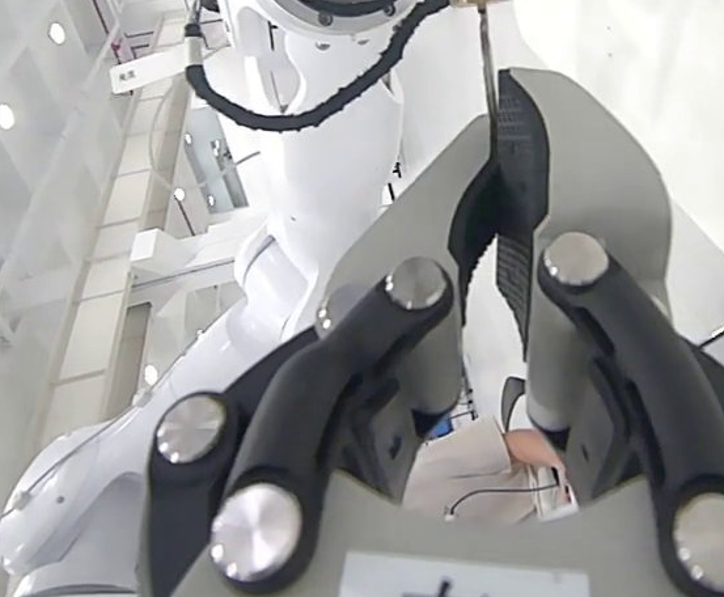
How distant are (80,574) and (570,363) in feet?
1.802

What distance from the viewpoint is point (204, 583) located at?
8.3cm

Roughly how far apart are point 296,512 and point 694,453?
0.046m

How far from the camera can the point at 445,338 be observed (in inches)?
4.04

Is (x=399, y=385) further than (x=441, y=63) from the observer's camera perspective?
No

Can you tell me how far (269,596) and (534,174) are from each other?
7.2 centimetres

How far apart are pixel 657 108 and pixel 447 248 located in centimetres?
32.9

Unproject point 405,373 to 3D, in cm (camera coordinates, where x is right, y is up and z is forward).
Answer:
(0.7, -1.1, 10.2)

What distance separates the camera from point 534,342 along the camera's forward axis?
0.338ft

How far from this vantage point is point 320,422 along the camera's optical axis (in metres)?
0.089

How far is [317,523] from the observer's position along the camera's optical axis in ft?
0.273

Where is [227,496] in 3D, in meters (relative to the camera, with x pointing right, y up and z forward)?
(-0.016, -0.023, 0.088)

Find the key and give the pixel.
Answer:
(483, 53)

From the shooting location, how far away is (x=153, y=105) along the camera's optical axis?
7.228 m

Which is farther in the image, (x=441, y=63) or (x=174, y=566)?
(x=441, y=63)

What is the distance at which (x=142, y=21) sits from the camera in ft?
23.292

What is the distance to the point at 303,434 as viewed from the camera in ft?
0.289

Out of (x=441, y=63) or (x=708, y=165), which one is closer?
(x=708, y=165)
